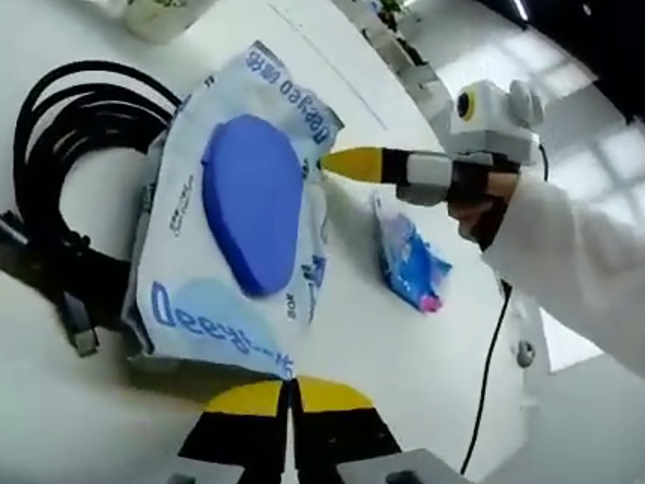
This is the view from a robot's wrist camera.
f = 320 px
For the spot at 56,338 versus the spot at 127,209, closer to the camera is the spot at 56,338.
Seen from the camera, the spot at 224,84 lies at a depth of 7 in.
The spot at 381,20 is at a depth of 114 in.
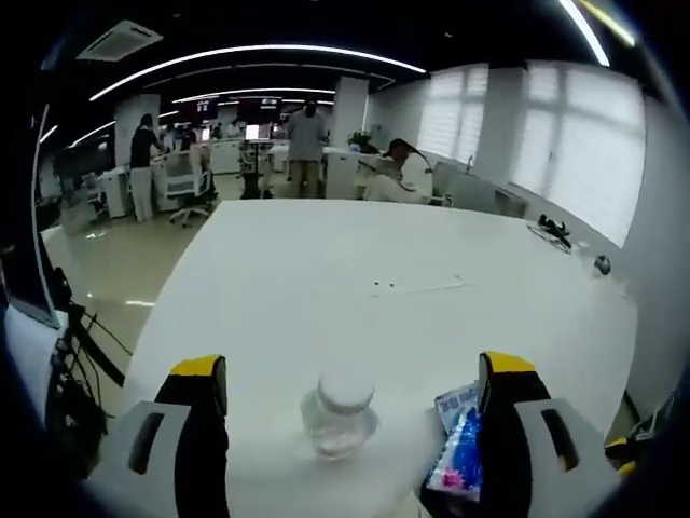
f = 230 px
For the spot at 430,418 versus the spot at 436,140, closer to the camera is the spot at 430,418.
Seen from the camera, the spot at 390,300 lies at a depth of 18 in.
The spot at 446,171 is at a depth of 87 in.
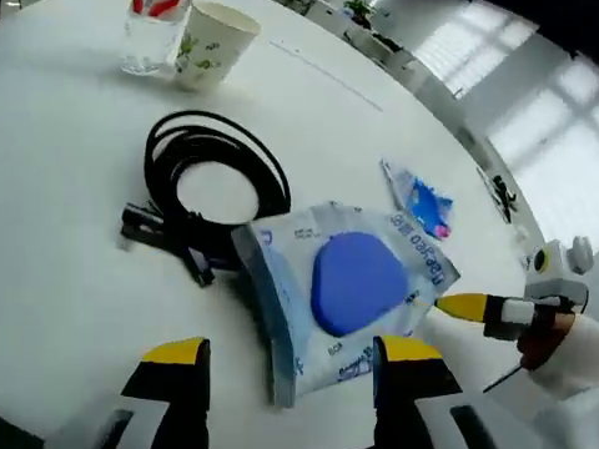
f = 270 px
For the spot at 379,80 versus the spot at 169,309, closer to the camera is the spot at 169,309.
Seen from the camera, the spot at 159,338 lies at a depth of 4 in.
The spot at 449,341 is at a depth of 10 in.
